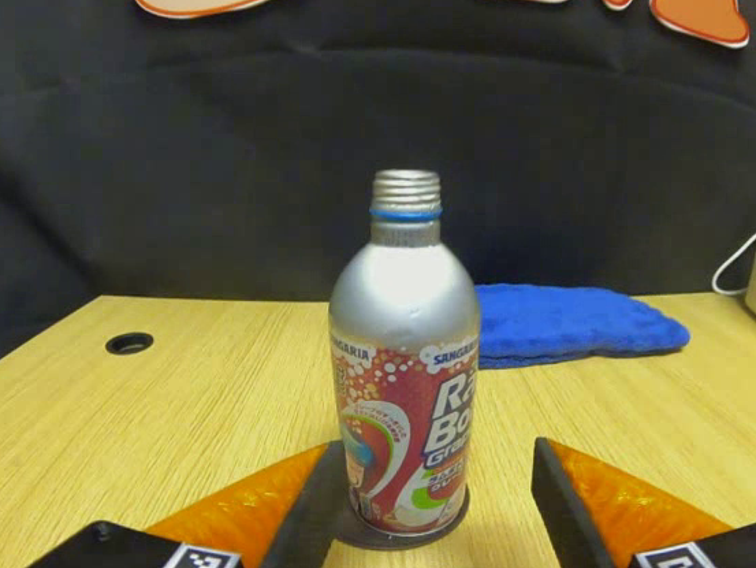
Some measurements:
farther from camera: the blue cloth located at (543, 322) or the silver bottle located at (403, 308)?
That would be the blue cloth.
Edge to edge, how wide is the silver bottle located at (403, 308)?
Around 2.0 inches, I'd say.
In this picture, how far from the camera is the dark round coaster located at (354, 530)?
Estimated at 7.1 inches.
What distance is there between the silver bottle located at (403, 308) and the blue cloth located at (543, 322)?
About 11.2 inches apart.
